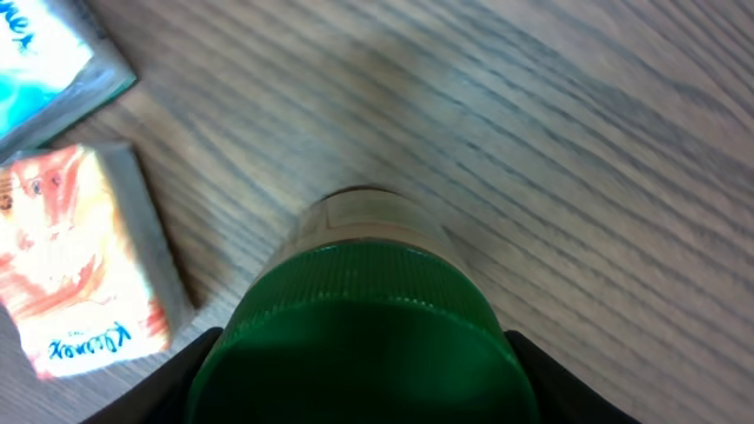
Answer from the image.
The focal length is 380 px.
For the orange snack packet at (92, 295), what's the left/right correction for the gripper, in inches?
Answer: left: 3.7 in
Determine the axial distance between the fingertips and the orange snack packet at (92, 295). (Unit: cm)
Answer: 3.1 cm
